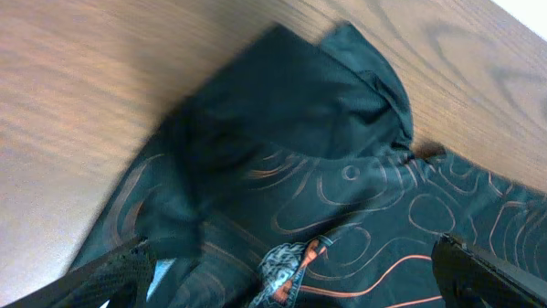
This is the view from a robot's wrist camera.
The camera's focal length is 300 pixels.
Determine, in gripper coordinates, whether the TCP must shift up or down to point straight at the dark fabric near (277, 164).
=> Down.
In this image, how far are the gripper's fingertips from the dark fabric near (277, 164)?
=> 6.2 inches.
